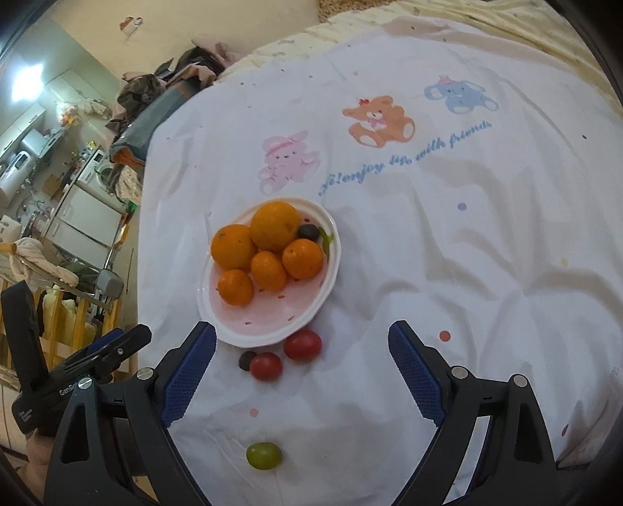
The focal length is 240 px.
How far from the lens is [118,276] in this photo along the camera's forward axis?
5.294 ft

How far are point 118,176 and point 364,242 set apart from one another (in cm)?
96.4

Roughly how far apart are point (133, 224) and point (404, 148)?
8.082ft

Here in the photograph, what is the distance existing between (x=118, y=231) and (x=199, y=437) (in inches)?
105.76

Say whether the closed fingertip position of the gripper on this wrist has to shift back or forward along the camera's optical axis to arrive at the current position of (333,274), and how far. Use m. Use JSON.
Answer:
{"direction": "forward", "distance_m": 0.099}

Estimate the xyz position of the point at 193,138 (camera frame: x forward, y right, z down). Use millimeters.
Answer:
(534, -289, -321)

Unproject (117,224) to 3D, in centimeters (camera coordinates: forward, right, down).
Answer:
(208.4, -207.7, -39.3)

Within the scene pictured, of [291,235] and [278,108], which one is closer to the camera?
[291,235]

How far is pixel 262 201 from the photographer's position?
0.353m

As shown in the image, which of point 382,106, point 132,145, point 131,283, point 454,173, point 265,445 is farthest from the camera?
point 131,283

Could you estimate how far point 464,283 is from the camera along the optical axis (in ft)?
0.583

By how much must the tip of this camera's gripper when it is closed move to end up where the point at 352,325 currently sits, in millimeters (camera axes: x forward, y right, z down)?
(90, 47, 26)

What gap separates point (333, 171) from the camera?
0.307 m

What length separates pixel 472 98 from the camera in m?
0.240

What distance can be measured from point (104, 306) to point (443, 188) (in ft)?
5.566

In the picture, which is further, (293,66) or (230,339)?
(293,66)

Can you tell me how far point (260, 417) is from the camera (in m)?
0.203

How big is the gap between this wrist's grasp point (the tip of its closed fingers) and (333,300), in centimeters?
11.4

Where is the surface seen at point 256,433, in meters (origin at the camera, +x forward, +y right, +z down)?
(0.194, -0.047, 0.177)

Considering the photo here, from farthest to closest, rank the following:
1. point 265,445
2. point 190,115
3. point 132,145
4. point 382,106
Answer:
point 190,115 > point 132,145 > point 382,106 > point 265,445

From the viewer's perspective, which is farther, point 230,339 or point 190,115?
point 190,115

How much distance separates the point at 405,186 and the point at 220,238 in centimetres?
22.7

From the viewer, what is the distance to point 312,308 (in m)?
0.225

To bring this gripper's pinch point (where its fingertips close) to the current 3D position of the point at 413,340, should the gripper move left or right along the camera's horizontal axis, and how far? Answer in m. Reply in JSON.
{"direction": "right", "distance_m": 0.047}

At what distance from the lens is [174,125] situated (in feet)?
1.706

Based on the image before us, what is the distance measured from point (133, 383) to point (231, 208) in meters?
0.338

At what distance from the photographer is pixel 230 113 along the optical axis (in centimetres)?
53.3
